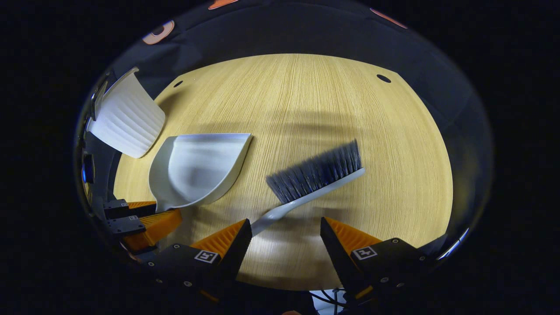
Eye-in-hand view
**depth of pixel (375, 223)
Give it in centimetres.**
13.7 cm.

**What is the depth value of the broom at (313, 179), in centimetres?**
17.1 cm.

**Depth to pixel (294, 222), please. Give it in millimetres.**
155 mm.

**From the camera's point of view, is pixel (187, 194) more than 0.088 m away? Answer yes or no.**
Yes.

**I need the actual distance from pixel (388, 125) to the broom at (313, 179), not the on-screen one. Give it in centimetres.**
18.8 cm.

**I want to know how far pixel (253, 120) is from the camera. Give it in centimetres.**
22.6 cm.

